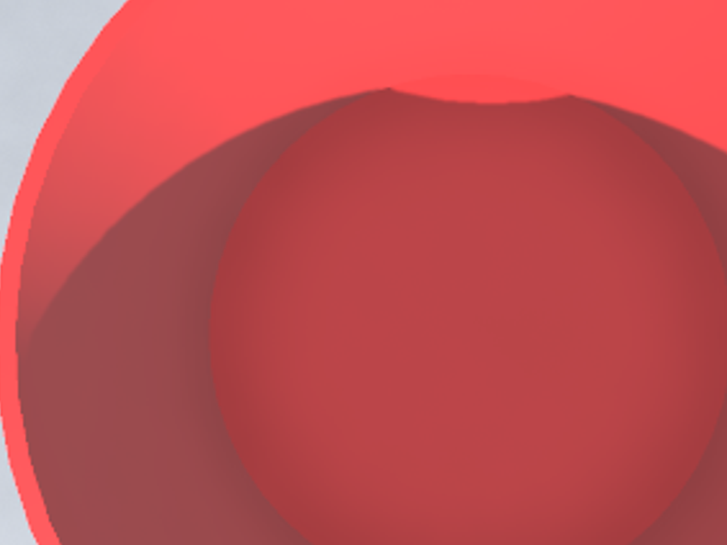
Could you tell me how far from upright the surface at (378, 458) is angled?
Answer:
90 deg.
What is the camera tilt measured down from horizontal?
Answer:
87 deg.
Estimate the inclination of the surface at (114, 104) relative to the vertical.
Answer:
1 deg.
